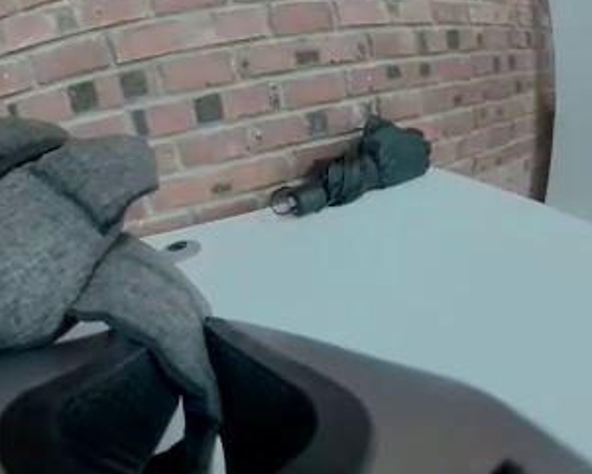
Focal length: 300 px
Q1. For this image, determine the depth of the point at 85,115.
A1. 0.318 m

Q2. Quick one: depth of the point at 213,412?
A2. 0.100 m

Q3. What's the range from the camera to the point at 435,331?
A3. 0.266 m

